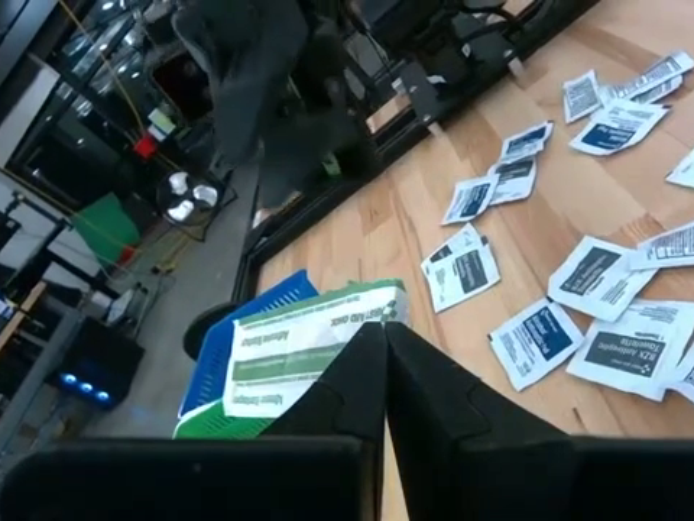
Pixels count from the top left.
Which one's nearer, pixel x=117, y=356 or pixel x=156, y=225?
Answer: pixel x=117, y=356
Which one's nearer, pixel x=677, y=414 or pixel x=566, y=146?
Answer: pixel x=677, y=414
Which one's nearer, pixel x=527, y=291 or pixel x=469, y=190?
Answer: pixel x=527, y=291
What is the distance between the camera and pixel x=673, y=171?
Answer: 297 millimetres
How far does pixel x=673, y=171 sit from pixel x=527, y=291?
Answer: 117 millimetres
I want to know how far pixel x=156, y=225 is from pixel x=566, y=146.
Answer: 5253 millimetres
